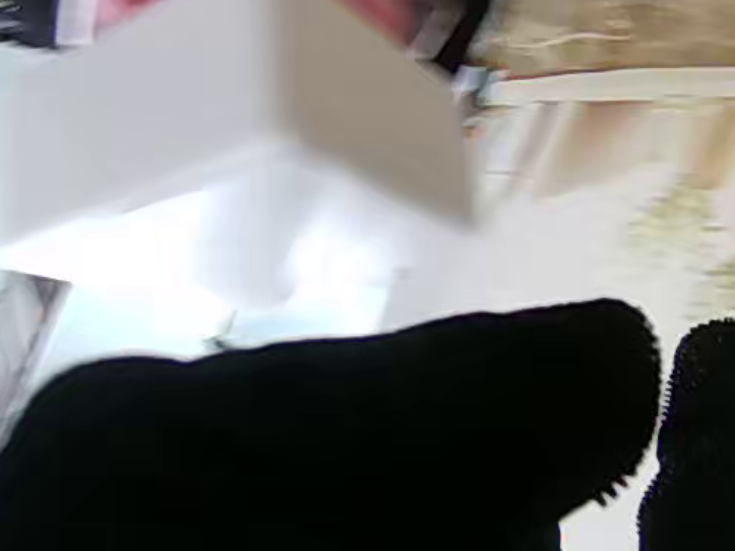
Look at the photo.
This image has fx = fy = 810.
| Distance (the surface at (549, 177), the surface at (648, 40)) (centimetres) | 34 |
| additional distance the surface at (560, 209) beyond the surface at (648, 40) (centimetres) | 28 |
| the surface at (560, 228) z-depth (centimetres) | 94 |
